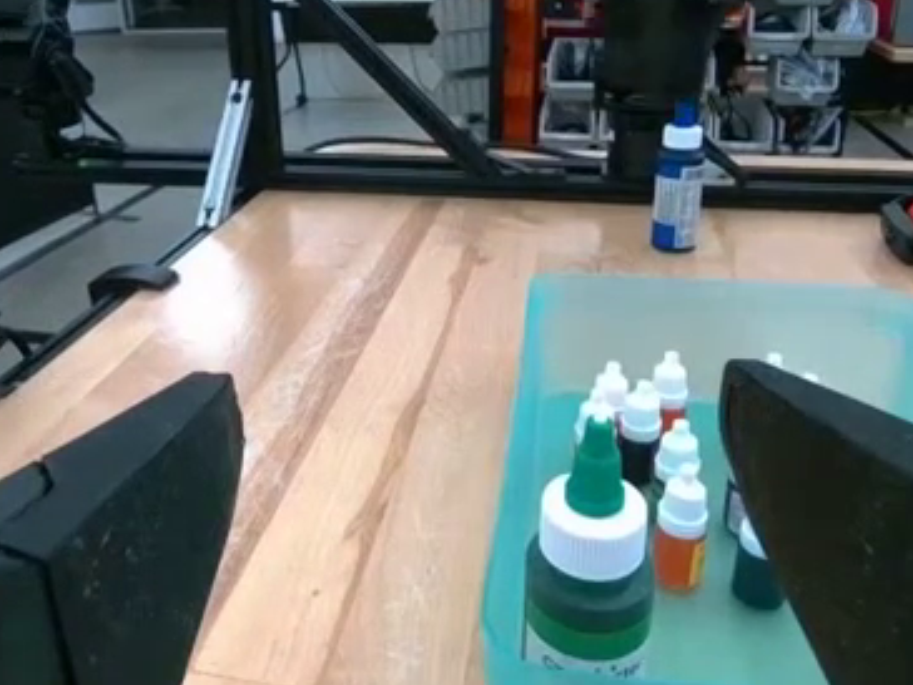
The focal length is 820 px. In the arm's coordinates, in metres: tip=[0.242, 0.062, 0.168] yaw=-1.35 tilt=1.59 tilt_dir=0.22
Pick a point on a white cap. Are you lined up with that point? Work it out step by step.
White cap: at (595, 548)
Where the gripper would land, going straight down: below the picture
Gap right in the picture ≈ 0.035 m
Gap up in the picture ≈ 0.074 m
Picture right, in the arm's axes = (cos(yaw), sin(yaw)) = (cos(-1.35), sin(-1.35)) = (0.219, -0.976)
Picture up, in the arm's axes = (-sin(yaw), cos(yaw)) = (0.976, 0.219)
Move = gap right × picture right + gap up × picture up = 0.035 × (0.219, -0.976) + 0.074 × (0.976, 0.219) = (0.080, -0.018) m
Target = tip + move = (0.242, 0.062) + (0.080, -0.018) = (0.322, 0.044) m
Distance to move = √(0.080² + (-0.018)²) = 0.082 m
Lined up (within 0.02 m)? 0.082 ≥ 0.02, so no
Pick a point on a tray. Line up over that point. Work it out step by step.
Tray: at (859, 334)
Where the gripper would land, going straight down: below the picture
Gap right in the picture ≈ 0.202 m
Gap up in the picture ≈ 0.257 m
Picture right, in the arm's axes = (cos(yaw), sin(yaw)) = (cos(-1.35), sin(-1.35)) = (0.219, -0.976)
Picture up, in the arm's axes = (-sin(yaw), cos(yaw)) = (0.976, 0.219)
Move = gap right × picture right + gap up × picture up = 0.202 × (0.219, -0.976) + 0.257 × (0.976, 0.219) = (0.295, -0.141) m
Target = tip + move = (0.242, 0.062) + (0.295, -0.141) = (0.537, -0.079) m
Distance to move = √(0.295² + (-0.141)²) = 0.327 m
Lined up to begin with (within 0.02 m)? 0.327 ≥ 0.02, so no
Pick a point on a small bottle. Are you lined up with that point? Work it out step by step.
Small bottle: at (686, 508)
Where the gripper would land, going straight down: below the picture
Gap right in the picture ≈ 0.085 m
Gap up in the picture ≈ 0.147 m
Picture right, in the arm's axes = (cos(yaw), sin(yaw)) = (cos(-1.35), sin(-1.35)) = (0.219, -0.976)
Picture up, in the arm's axes = (-sin(yaw), cos(yaw)) = (0.976, 0.219)
Move = gap right × picture right + gap up × picture up = 0.085 × (0.219, -0.976) + 0.147 × (0.976, 0.219) = (0.162, -0.051) m
Target = tip + move = (0.242, 0.062) + (0.162, -0.051) = (0.404, 0.011) m
Distance to move = √(0.162² + (-0.051)²) = 0.170 m
Lined up (within 0.02 m)? 0.170 ≥ 0.02, so no
